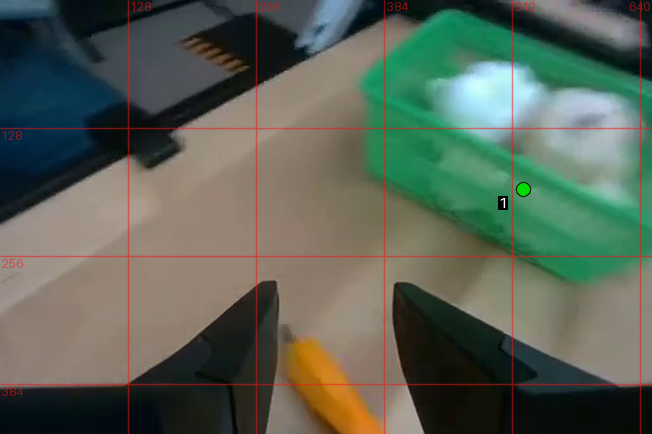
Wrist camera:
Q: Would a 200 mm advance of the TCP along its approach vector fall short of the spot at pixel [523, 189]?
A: nope
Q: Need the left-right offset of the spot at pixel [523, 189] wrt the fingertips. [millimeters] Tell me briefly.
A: That's 88 mm right.
